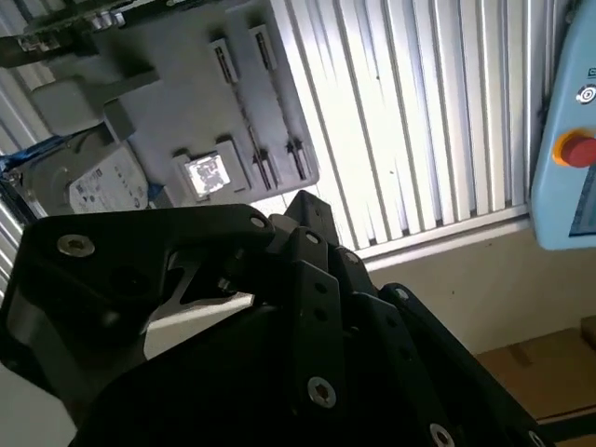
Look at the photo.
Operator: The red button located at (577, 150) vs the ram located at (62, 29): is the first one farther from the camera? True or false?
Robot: true
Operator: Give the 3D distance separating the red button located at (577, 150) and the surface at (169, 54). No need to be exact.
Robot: about 382 millimeters
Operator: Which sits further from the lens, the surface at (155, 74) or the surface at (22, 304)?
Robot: the surface at (155, 74)
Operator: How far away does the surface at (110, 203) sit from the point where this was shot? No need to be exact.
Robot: about 308 millimeters
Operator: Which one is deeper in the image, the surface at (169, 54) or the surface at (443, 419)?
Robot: the surface at (169, 54)
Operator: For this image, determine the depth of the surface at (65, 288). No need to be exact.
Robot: about 65 millimeters
